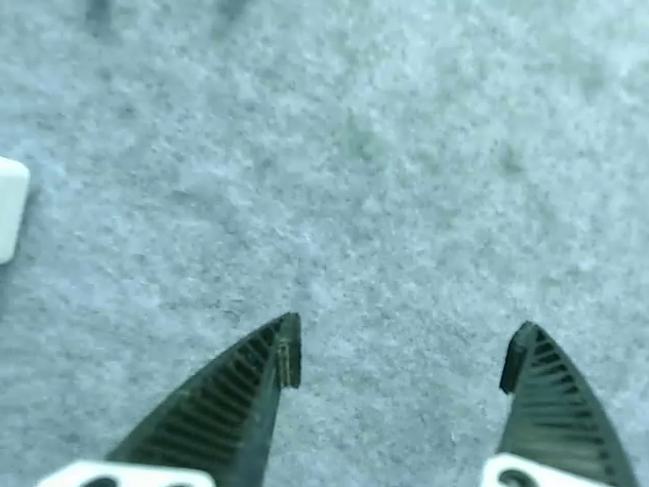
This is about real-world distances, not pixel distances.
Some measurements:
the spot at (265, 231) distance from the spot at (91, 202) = 0.050m
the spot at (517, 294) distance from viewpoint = 0.145m
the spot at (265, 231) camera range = 0.139m
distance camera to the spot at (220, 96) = 0.134m
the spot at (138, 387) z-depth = 0.142m
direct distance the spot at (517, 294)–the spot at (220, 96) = 0.108m
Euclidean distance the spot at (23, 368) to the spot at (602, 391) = 0.182m
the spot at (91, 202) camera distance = 0.135m
